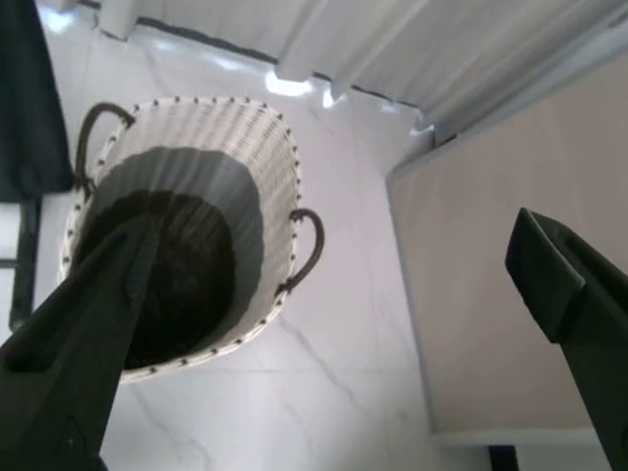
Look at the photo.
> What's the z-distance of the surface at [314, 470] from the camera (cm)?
Roughly 110 centimeters.
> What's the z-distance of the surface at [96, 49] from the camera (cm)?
Roughly 119 centimeters.
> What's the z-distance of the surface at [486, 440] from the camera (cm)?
Roughly 119 centimeters.
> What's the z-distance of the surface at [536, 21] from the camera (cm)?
Roughly 125 centimeters.
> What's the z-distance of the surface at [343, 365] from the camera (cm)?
Roughly 122 centimeters.
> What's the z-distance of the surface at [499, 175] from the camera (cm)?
Roughly 121 centimeters.
